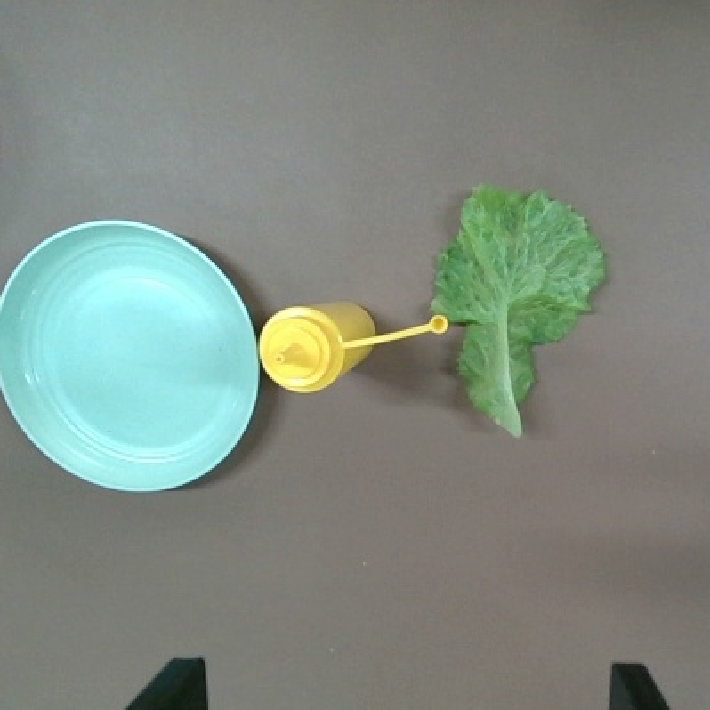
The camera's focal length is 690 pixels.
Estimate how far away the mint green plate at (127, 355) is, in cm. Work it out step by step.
Physical size ~ 19.8 cm
Edge pixels: (126, 221), (126, 490)
Apparent size = 490 - 221 = 269 px
Depth = focal length * physical size / apparent size = 690 * 19.8 / 269 = 50.8 cm
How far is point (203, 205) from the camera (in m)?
0.500
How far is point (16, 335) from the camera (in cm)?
50.6
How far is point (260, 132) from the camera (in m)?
0.489
